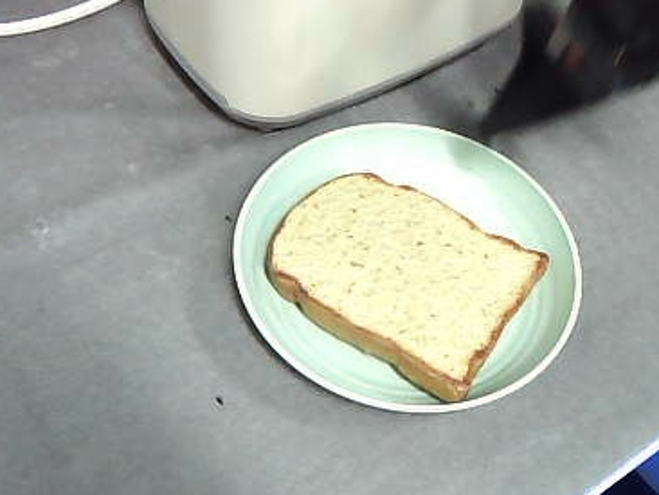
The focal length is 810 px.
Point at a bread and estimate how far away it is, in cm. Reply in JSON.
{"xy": [404, 281], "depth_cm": 46.1}
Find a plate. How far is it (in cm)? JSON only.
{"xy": [526, 227], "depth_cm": 50.4}
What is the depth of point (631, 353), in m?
0.485
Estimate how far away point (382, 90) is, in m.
0.547
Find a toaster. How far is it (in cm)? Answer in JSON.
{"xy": [330, 11], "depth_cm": 45.2}
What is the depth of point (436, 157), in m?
0.518
